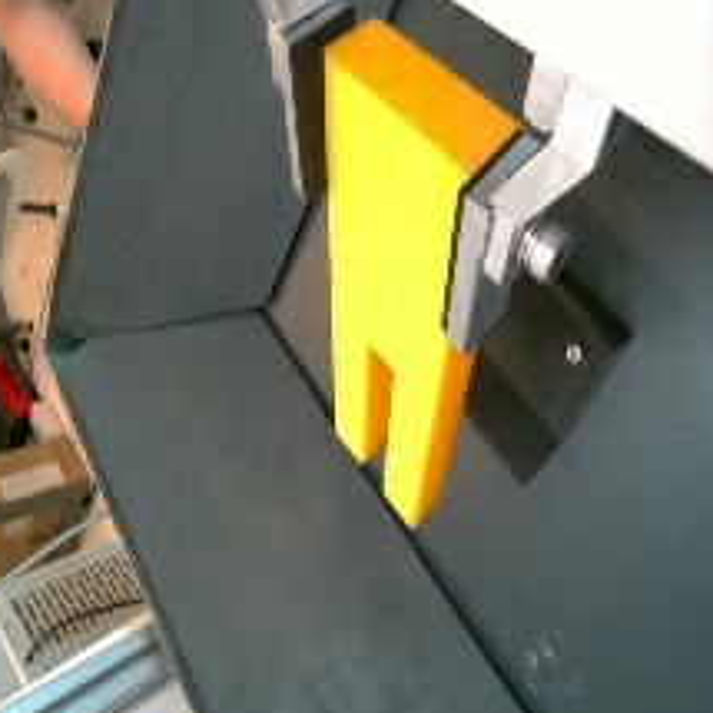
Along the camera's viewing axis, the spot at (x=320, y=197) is 51.4 centimeters out.
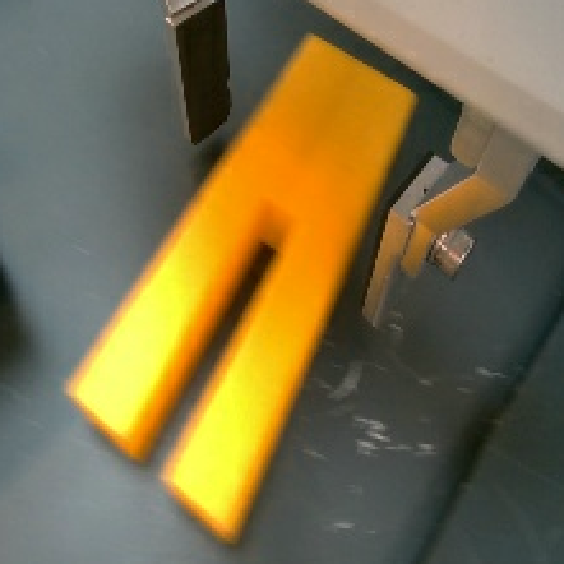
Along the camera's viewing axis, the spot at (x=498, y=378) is 14.7 centimeters out.
